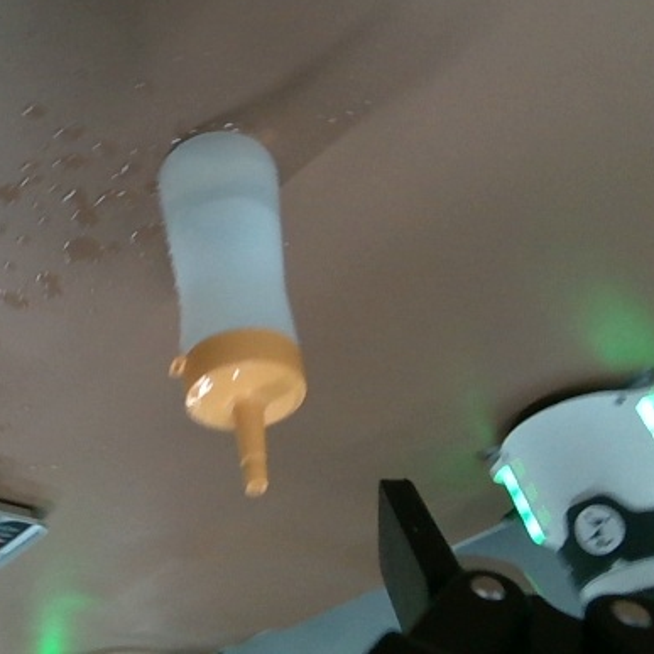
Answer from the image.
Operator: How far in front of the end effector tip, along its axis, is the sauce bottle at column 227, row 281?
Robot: approx. 14.9 centimeters
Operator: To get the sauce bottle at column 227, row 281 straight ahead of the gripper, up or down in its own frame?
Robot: up
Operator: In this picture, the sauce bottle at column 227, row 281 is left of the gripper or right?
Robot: right
